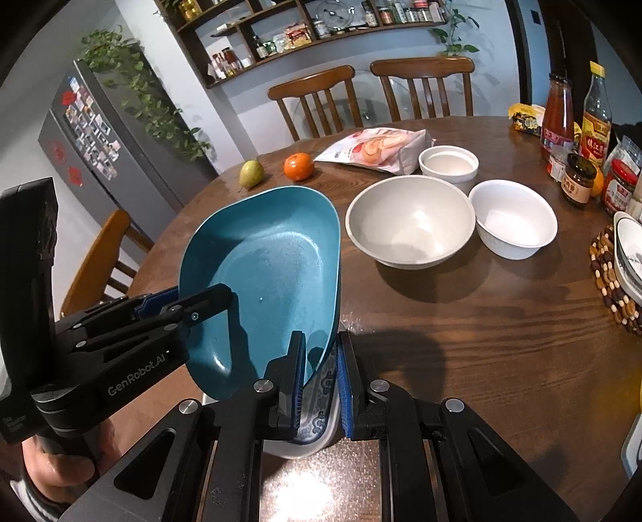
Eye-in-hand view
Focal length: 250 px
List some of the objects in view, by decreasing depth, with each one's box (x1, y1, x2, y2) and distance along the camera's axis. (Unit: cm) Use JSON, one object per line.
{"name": "wooden chair", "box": [268, 65, 363, 141], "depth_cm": 90.1}
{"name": "green pear", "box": [239, 160, 264, 190], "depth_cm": 49.9}
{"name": "orange fruit", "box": [284, 153, 314, 181], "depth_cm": 44.0}
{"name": "white plastic food bag", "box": [315, 127, 434, 175], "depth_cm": 33.0}
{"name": "white bowl", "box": [346, 175, 475, 269], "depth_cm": 29.0}
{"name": "white bowl", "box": [419, 145, 479, 194], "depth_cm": 28.7}
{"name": "white bowl", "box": [469, 180, 557, 260], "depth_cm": 24.3}

